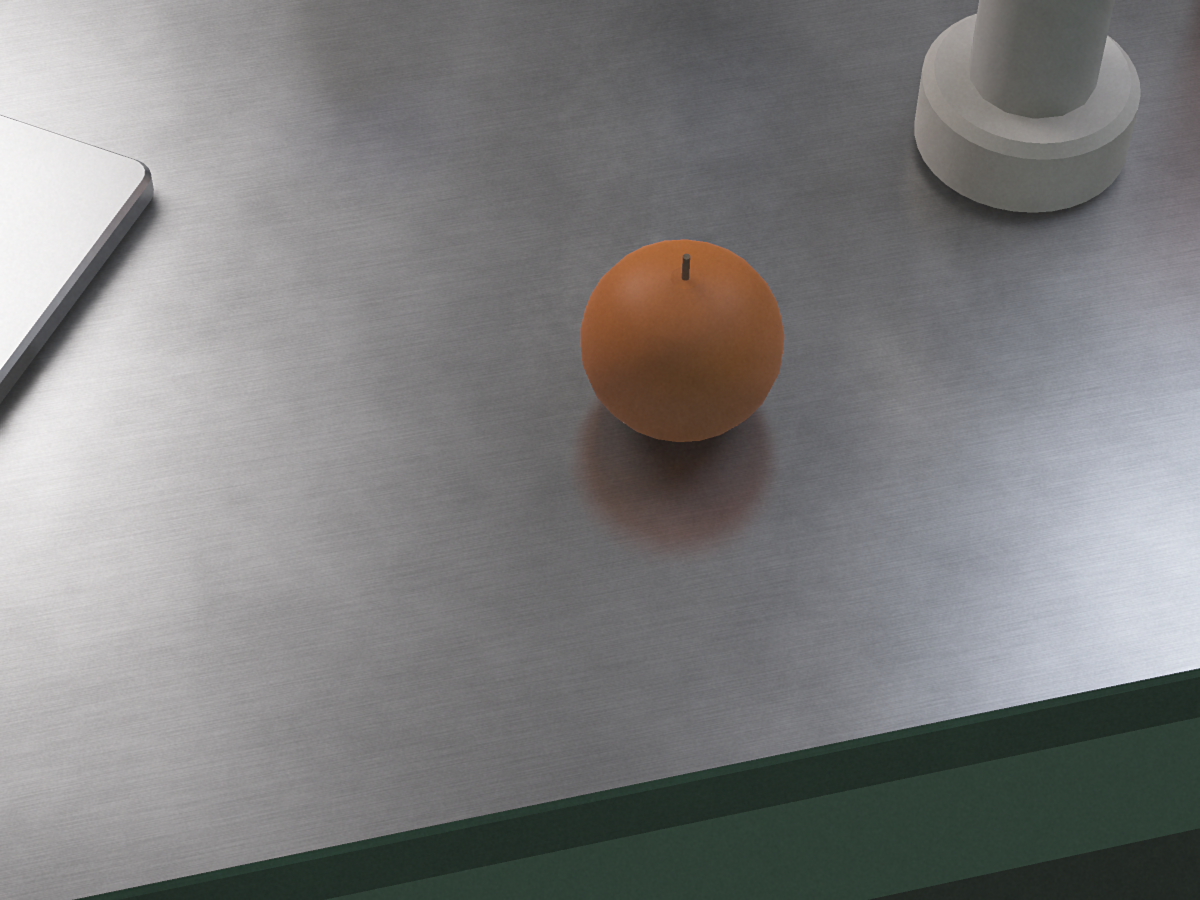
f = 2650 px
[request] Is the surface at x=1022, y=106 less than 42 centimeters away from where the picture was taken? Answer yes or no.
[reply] No
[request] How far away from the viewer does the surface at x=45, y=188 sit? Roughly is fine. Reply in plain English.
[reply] The surface at x=45, y=188 lies at roughly 94 centimeters from the camera.
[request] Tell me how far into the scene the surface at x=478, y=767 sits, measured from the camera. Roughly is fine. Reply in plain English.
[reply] From the lens, the surface at x=478, y=767 is about 81 centimeters away.
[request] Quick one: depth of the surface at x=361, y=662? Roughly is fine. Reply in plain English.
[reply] In camera coordinates, the surface at x=361, y=662 has a depth of 84 centimeters.
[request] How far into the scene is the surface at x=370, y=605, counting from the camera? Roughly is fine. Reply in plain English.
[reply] The z-distance from the camera to the surface at x=370, y=605 is 85 centimeters.
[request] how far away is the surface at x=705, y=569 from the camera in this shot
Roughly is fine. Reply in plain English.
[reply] In this image, the depth of the surface at x=705, y=569 is roughly 86 centimeters.
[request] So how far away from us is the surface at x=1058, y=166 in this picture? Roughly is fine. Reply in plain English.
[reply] In camera coordinates, the surface at x=1058, y=166 has a depth of 94 centimeters.
